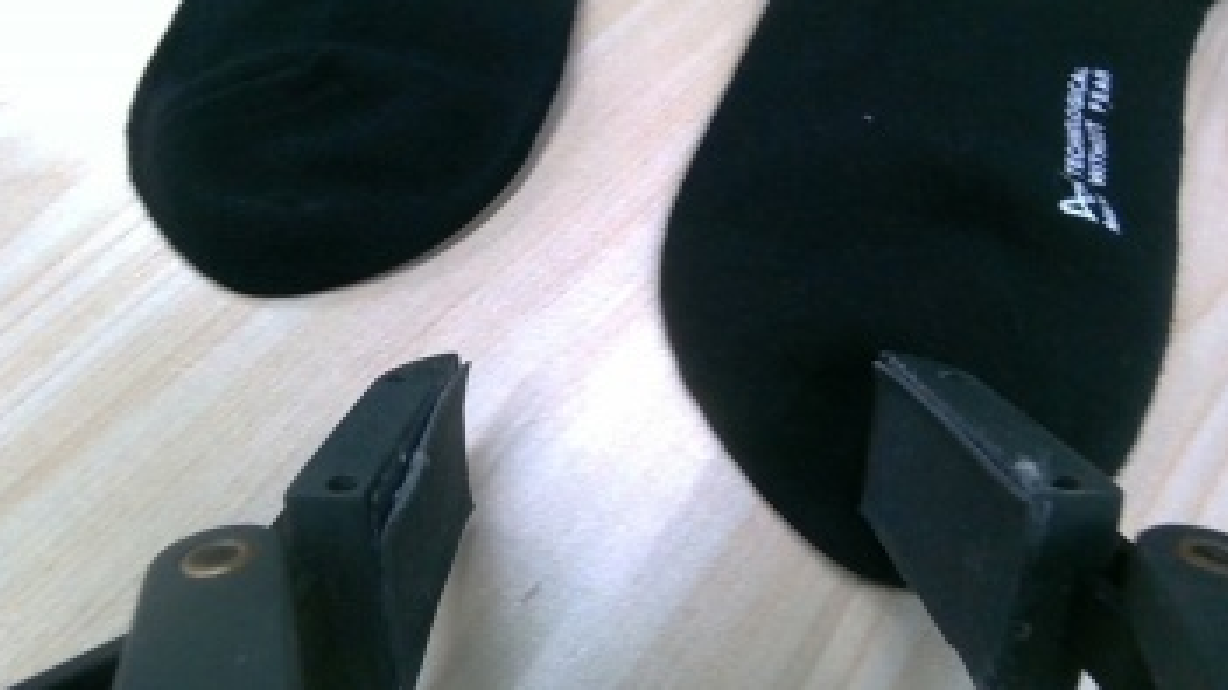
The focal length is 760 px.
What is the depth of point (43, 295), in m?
0.128
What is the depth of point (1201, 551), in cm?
6.1
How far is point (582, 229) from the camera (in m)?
0.136
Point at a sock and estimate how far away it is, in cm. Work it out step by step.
Pixel: (925, 208)
Endpoints: (686, 178), (1168, 283)
Size in the image = √((1168 - 686)² + (283 - 178)²) = 493 px
Actual size ≈ 8.3 cm
Distance = focal length · actual size / size in the image = 760 · 8.3 / 493 = 12.8 cm
